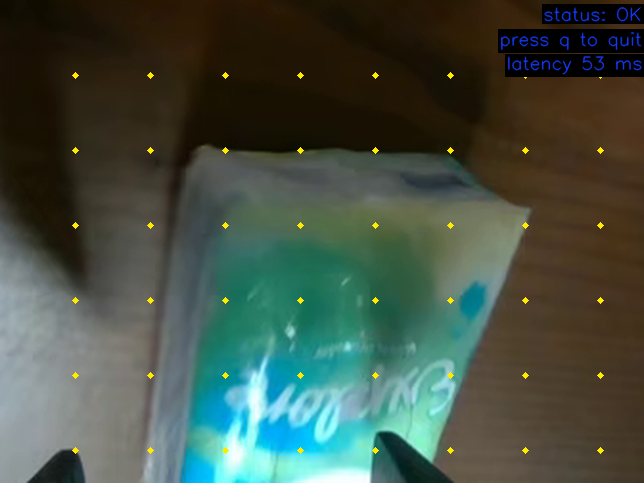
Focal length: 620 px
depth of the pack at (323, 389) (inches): 3.6
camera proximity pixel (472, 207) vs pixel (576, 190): pixel (472, 207)
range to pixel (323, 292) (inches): 3.4
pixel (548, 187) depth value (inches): 5.5
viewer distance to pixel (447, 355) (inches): 4.0
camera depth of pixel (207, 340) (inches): 3.3
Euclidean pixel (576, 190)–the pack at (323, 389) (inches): 3.1
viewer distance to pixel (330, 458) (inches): 3.8
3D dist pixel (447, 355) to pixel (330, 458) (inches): 1.0
